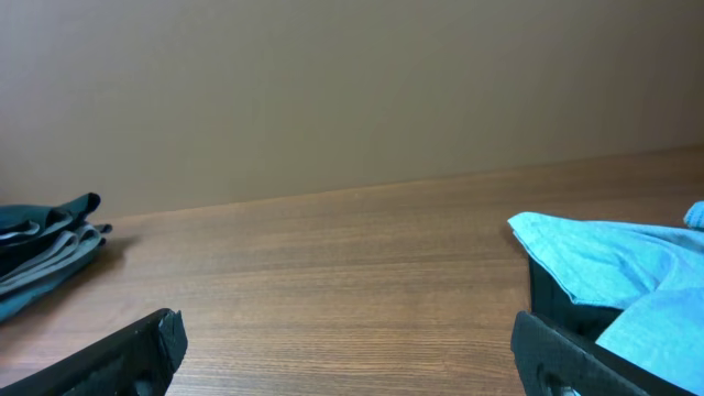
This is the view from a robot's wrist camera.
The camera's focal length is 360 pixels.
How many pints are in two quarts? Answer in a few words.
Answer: Four pints
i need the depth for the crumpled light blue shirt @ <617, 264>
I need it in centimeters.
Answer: Approx. 33.4cm.
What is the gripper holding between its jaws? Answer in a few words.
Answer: Nothing, it's empty
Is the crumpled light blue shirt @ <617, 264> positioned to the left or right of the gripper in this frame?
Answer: Right.
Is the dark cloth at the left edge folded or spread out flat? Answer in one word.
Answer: Folded
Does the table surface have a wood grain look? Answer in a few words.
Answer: Yes, it does
